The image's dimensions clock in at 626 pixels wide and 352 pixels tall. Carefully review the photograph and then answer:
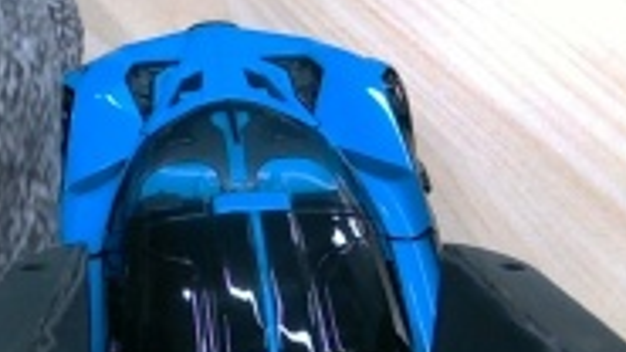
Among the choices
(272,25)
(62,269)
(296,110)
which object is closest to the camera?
(62,269)

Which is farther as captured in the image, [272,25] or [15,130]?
[272,25]

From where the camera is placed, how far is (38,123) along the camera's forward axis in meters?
0.112

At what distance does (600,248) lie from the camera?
0.517 ft

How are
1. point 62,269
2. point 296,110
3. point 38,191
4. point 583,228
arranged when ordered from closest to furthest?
point 62,269, point 38,191, point 296,110, point 583,228

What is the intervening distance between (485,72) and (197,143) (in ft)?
0.295

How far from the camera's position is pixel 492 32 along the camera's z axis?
19.4 cm

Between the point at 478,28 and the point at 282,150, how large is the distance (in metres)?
0.093

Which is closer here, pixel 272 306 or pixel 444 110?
pixel 272 306

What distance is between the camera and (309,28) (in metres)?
0.189

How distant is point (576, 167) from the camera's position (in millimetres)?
170

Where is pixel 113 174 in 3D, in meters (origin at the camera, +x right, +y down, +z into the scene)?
(-0.031, 0.000, 0.113)

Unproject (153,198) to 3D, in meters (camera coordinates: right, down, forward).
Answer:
(-0.023, 0.003, 0.104)

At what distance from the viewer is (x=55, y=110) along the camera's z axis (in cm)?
12.3

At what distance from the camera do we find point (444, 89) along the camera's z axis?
7.11 inches

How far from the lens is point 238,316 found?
0.281ft

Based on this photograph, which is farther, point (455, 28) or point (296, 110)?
point (455, 28)

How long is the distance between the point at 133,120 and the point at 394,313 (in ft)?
0.193

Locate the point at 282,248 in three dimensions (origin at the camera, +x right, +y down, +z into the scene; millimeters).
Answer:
(-4, 9, 92)

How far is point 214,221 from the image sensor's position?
0.093 m

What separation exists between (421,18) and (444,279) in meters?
0.116

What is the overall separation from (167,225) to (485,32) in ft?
0.404

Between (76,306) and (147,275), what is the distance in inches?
0.45
